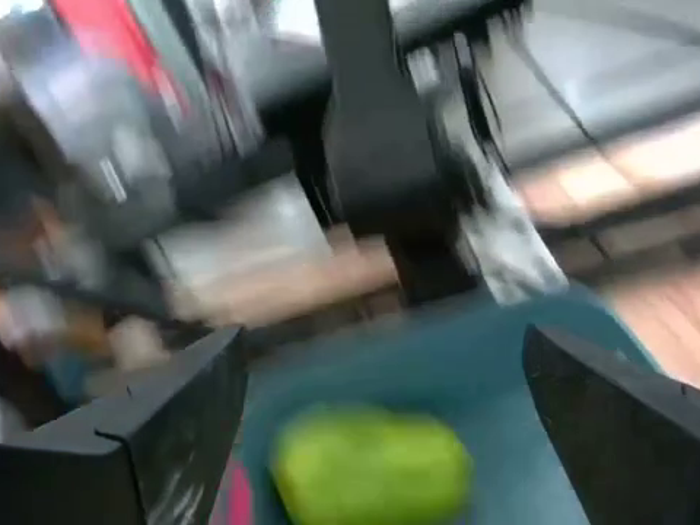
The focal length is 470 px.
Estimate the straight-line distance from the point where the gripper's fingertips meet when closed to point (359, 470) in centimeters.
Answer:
14.3

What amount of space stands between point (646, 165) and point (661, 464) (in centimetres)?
42.8

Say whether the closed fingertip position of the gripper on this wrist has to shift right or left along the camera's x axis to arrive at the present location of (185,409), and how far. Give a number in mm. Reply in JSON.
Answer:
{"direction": "left", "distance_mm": 34}

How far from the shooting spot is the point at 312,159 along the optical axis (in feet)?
2.057

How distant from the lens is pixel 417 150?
269mm

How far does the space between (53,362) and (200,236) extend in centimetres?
26.0

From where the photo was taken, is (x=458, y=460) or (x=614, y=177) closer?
(x=458, y=460)

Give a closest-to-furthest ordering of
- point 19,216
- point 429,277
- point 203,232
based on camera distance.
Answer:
point 429,277 < point 203,232 < point 19,216

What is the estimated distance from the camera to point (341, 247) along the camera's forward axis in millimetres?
507

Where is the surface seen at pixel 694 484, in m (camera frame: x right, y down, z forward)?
(0.045, 0.029, 0.062)

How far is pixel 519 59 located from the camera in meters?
3.102

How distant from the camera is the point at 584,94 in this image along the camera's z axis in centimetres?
237.2

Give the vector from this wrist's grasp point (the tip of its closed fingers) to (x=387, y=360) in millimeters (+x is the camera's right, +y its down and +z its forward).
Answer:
(11, 34, 149)

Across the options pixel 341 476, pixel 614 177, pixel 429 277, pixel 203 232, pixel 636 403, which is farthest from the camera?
pixel 203 232

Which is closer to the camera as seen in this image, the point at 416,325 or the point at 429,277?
the point at 416,325

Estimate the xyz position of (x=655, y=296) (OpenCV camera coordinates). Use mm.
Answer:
(199, 22, 310)

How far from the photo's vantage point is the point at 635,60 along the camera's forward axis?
2474mm

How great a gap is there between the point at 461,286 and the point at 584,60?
2.966 metres

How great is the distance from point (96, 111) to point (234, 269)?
37.0 cm

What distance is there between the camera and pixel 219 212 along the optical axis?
24.08 inches

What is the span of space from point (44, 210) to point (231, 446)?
1.196 meters

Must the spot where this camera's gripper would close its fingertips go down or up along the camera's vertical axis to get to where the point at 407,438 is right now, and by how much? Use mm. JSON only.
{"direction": "down", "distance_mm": 70}

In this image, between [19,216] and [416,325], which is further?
[19,216]

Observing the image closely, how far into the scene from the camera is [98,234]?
642mm

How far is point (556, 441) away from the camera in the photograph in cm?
9.4

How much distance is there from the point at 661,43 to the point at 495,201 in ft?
9.589

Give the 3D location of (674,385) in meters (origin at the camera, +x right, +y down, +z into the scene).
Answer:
(0.051, 0.020, 0.075)
